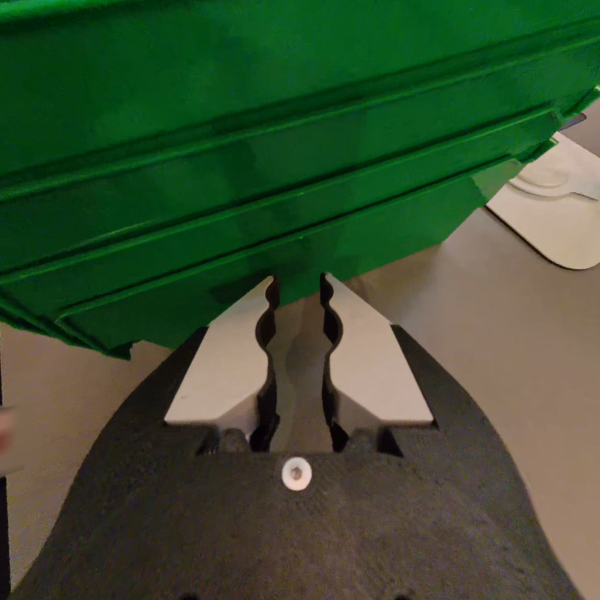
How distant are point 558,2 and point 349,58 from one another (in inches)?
2.88

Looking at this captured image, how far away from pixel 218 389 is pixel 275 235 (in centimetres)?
7.5

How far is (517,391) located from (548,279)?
115 millimetres

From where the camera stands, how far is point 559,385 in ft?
0.620

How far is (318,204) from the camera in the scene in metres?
0.112

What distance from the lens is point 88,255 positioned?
0.085m

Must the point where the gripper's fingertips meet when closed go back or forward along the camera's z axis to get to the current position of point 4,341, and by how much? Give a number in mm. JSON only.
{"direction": "forward", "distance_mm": 52}

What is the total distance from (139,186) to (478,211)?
0.306 metres

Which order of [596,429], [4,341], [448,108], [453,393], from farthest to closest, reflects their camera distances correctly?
[4,341] → [596,429] → [448,108] → [453,393]

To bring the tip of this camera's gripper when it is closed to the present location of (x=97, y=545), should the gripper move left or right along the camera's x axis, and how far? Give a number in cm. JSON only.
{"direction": "left", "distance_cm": 3.3}

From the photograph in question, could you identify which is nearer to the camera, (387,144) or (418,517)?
(418,517)

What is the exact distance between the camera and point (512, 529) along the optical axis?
0.046m

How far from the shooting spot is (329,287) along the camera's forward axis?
4.66 inches

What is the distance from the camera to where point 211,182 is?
8.2cm

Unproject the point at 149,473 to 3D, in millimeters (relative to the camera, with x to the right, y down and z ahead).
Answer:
(-31, 36, 52)

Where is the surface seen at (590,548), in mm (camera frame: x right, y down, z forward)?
(173, 148, 149)

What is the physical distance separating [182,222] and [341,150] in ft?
0.209

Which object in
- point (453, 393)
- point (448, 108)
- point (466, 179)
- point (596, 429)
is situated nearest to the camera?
point (453, 393)

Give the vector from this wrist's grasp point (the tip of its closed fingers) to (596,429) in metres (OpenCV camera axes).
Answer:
(0.207, 0.106, 0.024)

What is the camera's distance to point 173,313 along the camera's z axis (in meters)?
0.140

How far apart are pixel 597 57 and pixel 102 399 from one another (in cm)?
33.1

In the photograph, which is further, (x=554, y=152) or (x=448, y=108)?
(x=554, y=152)

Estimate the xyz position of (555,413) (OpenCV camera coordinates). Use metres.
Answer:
(0.184, 0.082, 0.181)

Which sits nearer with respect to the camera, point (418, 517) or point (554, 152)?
point (418, 517)

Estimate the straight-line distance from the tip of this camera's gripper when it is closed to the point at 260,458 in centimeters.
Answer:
11.2

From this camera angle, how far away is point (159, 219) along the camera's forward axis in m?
0.086

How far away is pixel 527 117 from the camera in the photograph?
118mm
